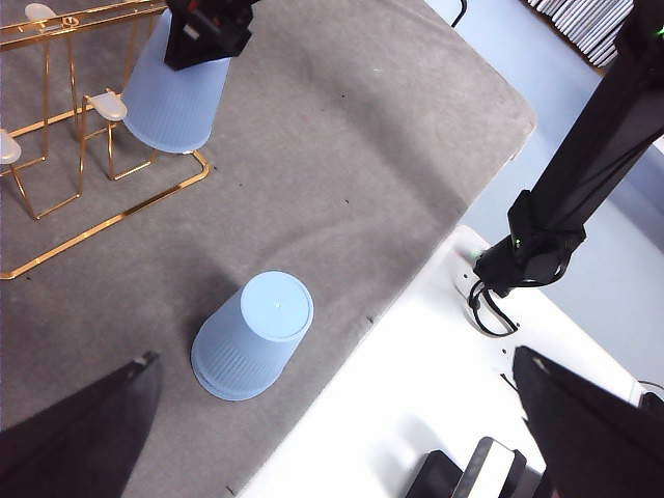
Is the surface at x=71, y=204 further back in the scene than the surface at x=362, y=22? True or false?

false

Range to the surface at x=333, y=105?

about 67.9 centimeters

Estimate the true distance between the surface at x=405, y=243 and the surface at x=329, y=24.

about 40.3 centimeters

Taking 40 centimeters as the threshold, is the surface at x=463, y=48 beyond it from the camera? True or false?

true

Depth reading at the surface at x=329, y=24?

about 76.7 centimeters

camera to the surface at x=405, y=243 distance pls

about 61.1 centimeters

